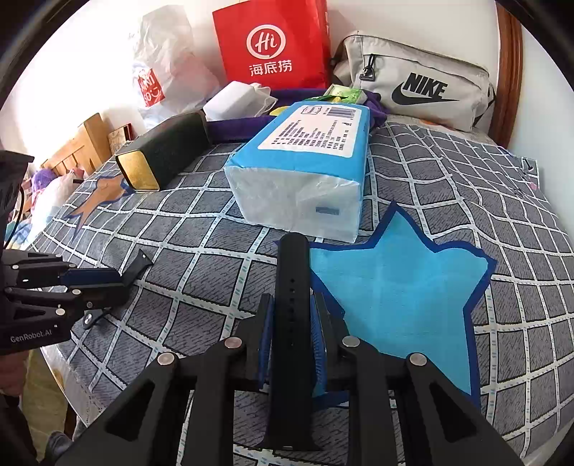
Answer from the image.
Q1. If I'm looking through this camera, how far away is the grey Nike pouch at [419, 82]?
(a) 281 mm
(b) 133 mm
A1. a

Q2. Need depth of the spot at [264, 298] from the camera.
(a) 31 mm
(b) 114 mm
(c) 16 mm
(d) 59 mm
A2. b

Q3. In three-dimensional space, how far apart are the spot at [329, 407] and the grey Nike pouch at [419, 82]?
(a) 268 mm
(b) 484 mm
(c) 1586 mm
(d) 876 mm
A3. b

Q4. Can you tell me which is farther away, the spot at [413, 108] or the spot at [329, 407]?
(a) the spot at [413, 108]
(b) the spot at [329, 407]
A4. a

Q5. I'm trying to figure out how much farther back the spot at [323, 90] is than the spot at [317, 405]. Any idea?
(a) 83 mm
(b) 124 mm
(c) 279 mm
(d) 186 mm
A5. c

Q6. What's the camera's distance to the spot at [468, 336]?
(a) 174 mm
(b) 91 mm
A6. b

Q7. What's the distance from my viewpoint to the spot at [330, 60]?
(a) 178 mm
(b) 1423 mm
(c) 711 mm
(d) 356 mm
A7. d

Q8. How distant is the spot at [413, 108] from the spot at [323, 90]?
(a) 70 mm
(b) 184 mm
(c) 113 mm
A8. b

